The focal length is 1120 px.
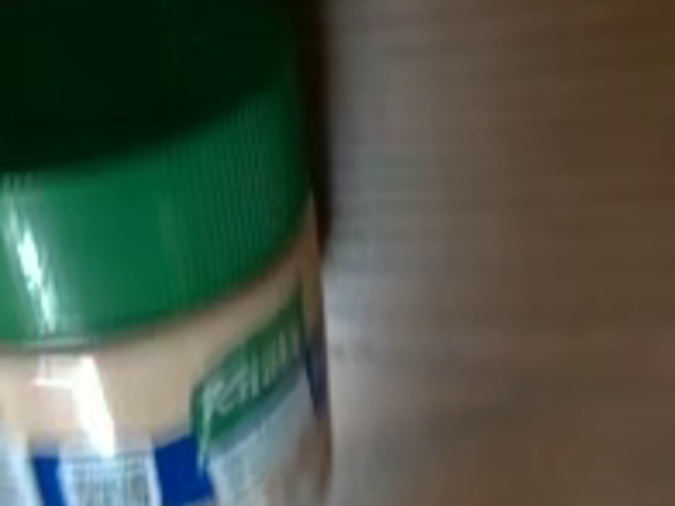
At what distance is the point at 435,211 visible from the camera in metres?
0.21

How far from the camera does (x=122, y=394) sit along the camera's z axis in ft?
0.47

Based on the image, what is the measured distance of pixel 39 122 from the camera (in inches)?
5.38

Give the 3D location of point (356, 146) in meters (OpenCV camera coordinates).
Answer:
(0.002, -0.018, 0.198)

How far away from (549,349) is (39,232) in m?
0.12

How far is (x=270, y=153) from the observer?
0.14 meters

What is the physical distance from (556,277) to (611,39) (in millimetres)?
47

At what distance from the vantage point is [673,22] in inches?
7.41

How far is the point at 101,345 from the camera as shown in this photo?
0.454 ft

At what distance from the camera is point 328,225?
207 mm

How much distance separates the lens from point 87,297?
134 millimetres

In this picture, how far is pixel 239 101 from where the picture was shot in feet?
0.46

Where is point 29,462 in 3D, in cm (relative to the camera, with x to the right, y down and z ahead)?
(-4.2, 2.9, 14.7)

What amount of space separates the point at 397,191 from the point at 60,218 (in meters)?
0.09

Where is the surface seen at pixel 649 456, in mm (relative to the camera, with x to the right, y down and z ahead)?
(62, 42, 242)
